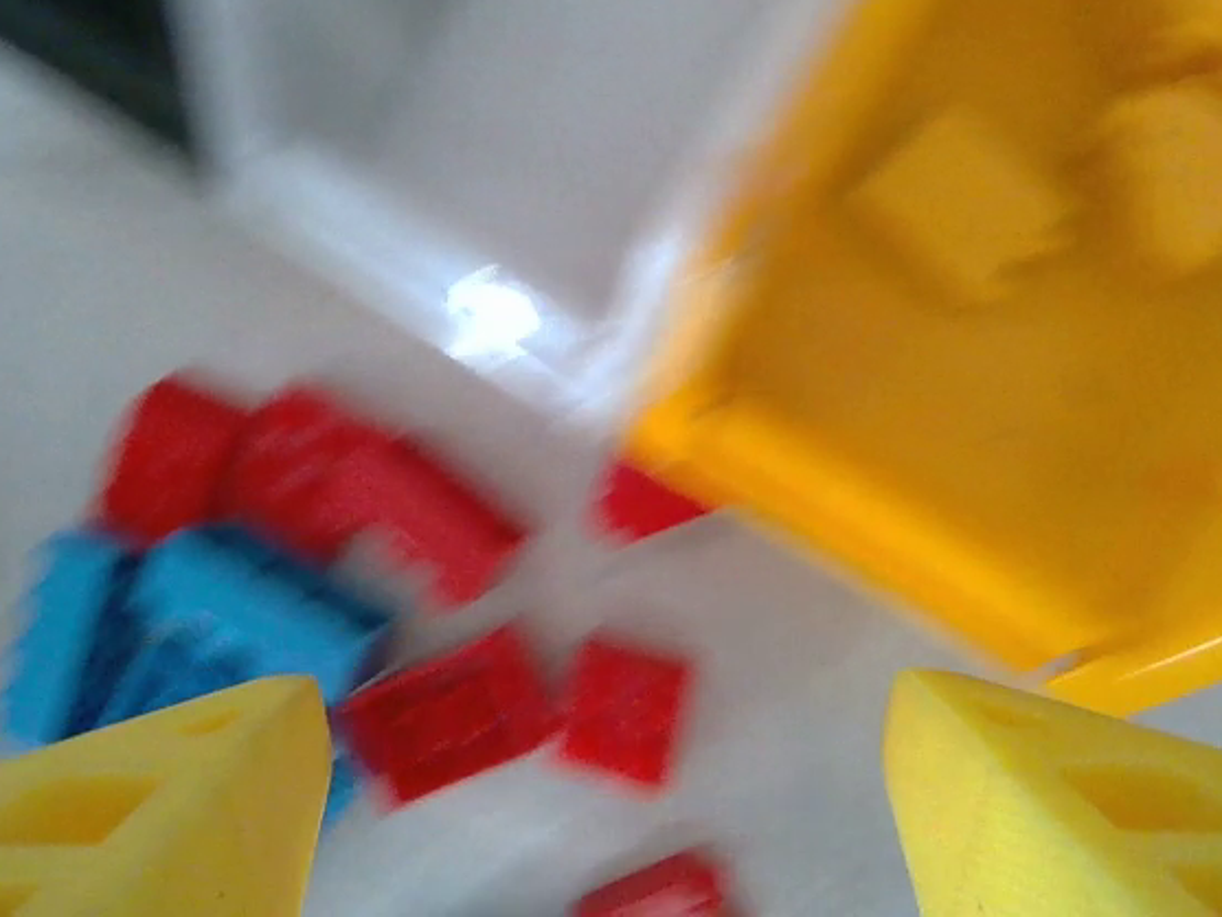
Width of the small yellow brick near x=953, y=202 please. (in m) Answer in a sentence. Edge to edge, the small yellow brick near x=953, y=202 spans 0.040m.
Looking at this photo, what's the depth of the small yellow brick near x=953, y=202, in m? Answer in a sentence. The small yellow brick near x=953, y=202 appears at a camera distance of 0.207m.
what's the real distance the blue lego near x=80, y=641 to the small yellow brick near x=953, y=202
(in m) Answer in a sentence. The blue lego near x=80, y=641 and the small yellow brick near x=953, y=202 sit about 0.260m from each other.
